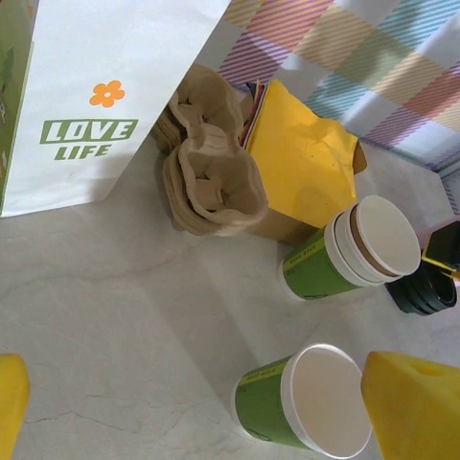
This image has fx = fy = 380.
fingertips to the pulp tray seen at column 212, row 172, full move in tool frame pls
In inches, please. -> 1.0 in right, then 2.4 in down, then 14.4 in forward
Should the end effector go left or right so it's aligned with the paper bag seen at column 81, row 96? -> Left
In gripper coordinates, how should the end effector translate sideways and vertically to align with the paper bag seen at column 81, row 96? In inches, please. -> 2.9 in left, then 1.7 in up
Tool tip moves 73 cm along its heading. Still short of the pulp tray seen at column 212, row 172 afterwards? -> No
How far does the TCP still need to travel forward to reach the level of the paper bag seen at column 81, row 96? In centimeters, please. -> 19.4 cm
